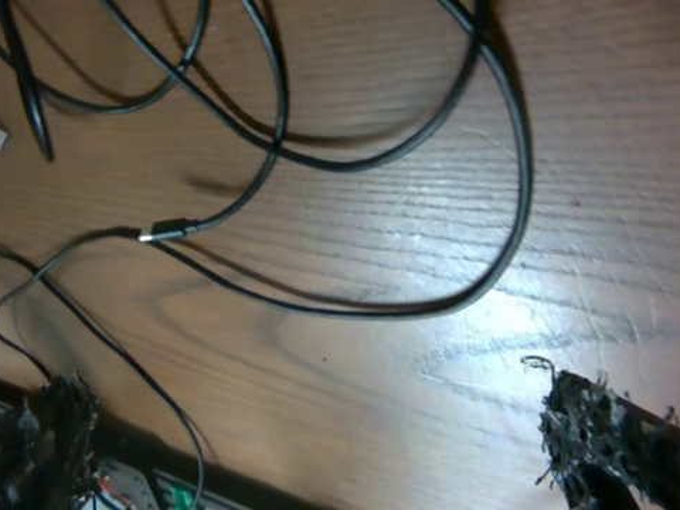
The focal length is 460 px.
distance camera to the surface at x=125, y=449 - 41.1 centimetres
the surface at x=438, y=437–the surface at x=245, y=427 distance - 14.9 centimetres
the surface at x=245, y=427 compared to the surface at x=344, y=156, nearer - The surface at x=344, y=156
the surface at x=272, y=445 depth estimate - 33.5 centimetres
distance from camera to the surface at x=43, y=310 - 38.9 centimetres
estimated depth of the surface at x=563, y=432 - 9.2 centimetres
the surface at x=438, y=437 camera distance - 26.2 centimetres
